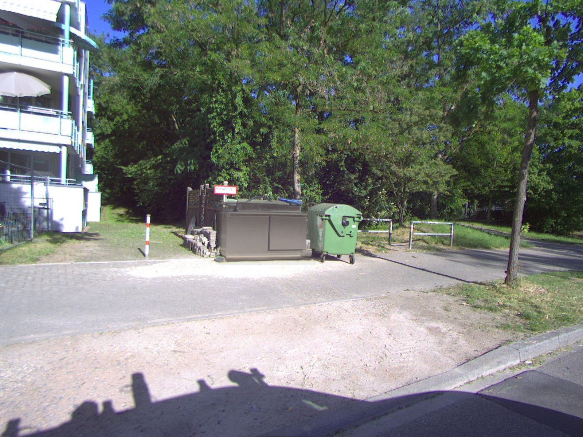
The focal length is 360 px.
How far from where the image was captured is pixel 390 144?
1384 centimetres

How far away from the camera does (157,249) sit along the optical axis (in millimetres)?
9162

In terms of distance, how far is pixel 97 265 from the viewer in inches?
268

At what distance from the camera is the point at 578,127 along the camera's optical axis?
29.9 meters

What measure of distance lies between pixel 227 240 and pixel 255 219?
1.02 meters

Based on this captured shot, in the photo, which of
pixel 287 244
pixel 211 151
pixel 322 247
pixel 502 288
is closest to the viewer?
pixel 502 288

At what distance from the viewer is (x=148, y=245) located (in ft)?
32.2

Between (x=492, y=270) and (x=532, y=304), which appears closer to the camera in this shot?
(x=532, y=304)

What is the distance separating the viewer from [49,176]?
554 inches

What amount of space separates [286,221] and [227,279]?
11.0 feet

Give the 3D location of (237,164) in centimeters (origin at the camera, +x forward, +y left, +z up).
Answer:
(1316, 202, 191)

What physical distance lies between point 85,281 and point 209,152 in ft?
27.4

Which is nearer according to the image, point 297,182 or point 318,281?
point 318,281

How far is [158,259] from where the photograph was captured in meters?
7.74

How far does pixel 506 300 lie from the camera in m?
5.96

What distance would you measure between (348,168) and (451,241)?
10105mm

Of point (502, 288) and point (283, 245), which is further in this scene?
point (283, 245)

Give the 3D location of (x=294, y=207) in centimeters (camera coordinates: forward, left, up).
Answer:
(1160, -9, 34)

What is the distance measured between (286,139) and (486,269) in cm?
696

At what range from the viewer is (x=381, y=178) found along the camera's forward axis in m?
21.0

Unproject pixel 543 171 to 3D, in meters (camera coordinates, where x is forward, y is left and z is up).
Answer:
(26.35, -18.07, 3.23)

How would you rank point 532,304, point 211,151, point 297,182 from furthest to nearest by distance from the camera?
point 297,182 > point 211,151 > point 532,304

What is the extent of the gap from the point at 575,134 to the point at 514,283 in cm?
2837
